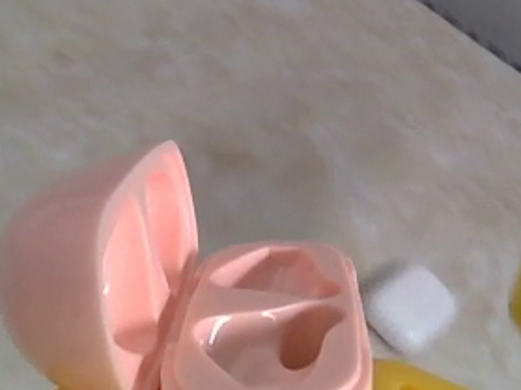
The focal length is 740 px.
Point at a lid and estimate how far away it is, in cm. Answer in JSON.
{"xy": [99, 254], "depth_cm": 6.4}
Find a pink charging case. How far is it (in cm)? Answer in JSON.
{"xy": [249, 338], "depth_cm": 7.6}
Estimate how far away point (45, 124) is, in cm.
47.5
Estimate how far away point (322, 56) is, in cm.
62.4
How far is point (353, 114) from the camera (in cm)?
58.3
